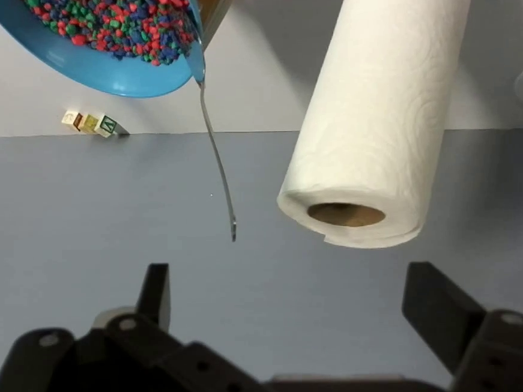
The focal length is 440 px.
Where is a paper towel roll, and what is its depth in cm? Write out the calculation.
Position in the image: (374, 120)
Endpoints: (310, 103), (443, 131)
Size in the image = sqrt((443 - 310)**2 + (131 - 103)**2) = 136 px
Actual size ~ 8.4 cm
Distance from the camera = focal length * actual size / size in the image = 440 * 8.4 / 136 = 27.2 cm
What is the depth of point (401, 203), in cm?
24.7
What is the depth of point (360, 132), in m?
0.259
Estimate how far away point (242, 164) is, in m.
0.764
